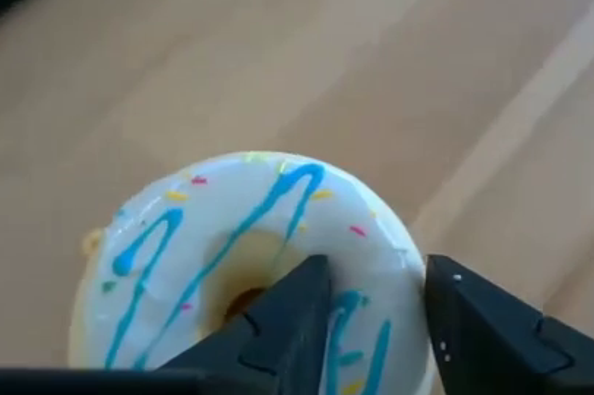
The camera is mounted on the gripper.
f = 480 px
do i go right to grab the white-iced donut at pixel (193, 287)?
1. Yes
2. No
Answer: 2.
